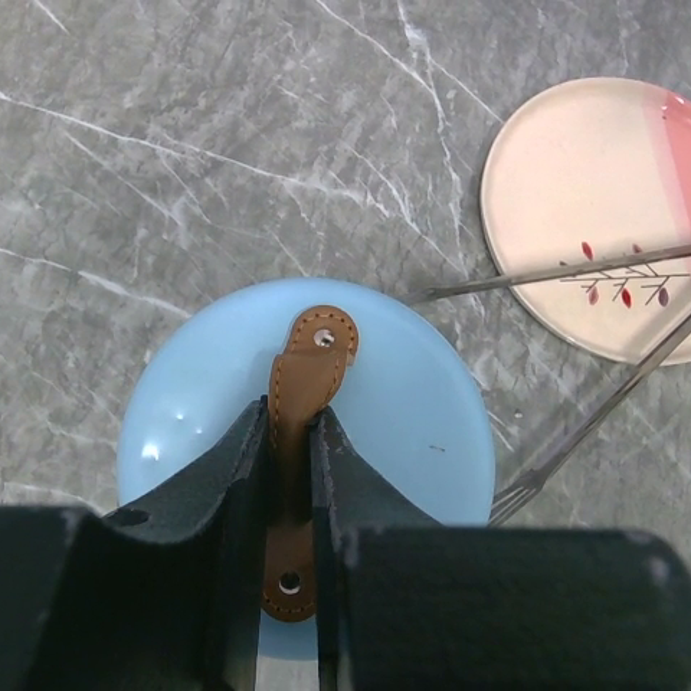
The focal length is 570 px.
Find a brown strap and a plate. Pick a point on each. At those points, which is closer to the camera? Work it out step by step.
Brown strap: pixel (307, 375), depth ≈ 14.1 cm
Plate: pixel (608, 166), depth ≈ 39.1 cm
Comparison: 14.1 < 39.1
Closer to the camera: brown strap
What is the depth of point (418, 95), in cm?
39.9
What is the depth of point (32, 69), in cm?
37.5
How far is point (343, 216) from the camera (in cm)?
37.2
